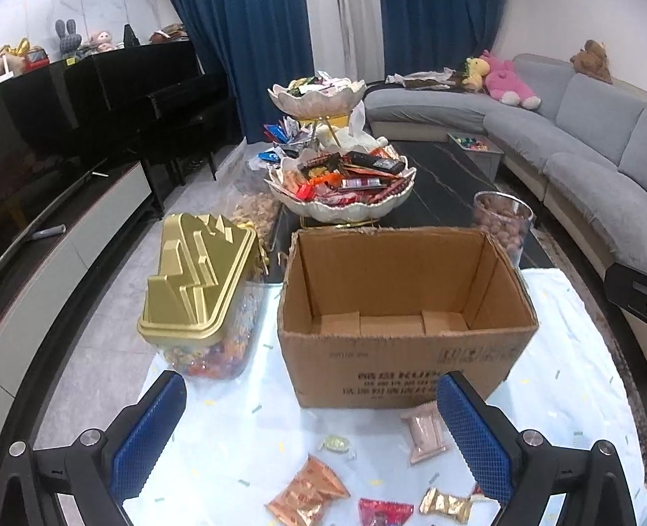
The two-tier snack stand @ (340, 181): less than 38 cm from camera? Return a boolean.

False

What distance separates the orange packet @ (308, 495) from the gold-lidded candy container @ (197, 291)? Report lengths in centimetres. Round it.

25

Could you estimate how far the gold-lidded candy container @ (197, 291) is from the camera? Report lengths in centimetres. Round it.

32

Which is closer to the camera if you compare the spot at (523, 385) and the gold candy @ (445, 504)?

gold candy @ (445, 504)

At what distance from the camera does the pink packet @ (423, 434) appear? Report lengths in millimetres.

271

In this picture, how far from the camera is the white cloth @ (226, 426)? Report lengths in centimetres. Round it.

32

